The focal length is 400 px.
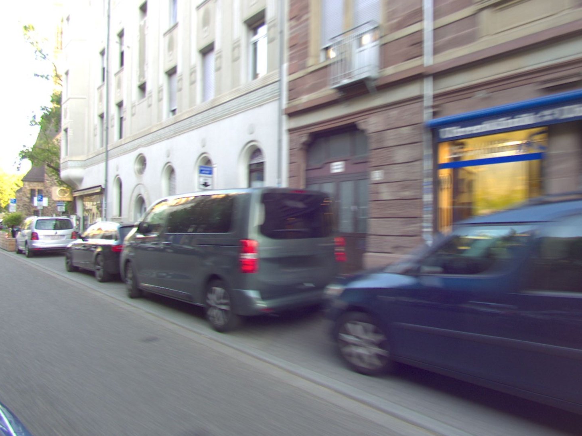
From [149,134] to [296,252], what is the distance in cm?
1464

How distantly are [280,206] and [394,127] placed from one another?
3726mm

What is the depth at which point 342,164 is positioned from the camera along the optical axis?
9277 mm

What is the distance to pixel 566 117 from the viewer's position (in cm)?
554

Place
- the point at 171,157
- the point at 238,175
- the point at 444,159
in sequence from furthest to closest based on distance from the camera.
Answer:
1. the point at 171,157
2. the point at 238,175
3. the point at 444,159

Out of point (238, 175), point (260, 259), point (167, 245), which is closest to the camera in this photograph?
point (260, 259)

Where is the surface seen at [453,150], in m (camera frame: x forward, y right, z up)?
(7.13, 2.98, 1.20)

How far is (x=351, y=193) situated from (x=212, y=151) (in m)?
6.37

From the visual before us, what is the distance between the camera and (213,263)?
5.35 meters

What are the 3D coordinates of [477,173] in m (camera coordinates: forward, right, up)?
(7.33, 3.52, 0.82)

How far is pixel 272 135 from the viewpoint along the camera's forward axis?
1116cm

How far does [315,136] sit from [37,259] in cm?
1282

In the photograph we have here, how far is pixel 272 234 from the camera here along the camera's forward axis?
5108 millimetres

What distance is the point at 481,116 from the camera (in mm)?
6486

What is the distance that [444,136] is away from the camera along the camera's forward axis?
703 centimetres

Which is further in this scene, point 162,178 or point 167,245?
point 162,178

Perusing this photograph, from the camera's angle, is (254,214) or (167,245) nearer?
(254,214)

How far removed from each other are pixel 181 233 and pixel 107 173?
18473 mm

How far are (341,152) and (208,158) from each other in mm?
5164

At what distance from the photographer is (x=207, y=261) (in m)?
5.41

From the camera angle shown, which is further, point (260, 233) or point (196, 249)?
point (196, 249)

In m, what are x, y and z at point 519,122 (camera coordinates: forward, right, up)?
(6.04, 3.59, 1.46)

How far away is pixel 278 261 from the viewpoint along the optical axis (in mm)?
5052
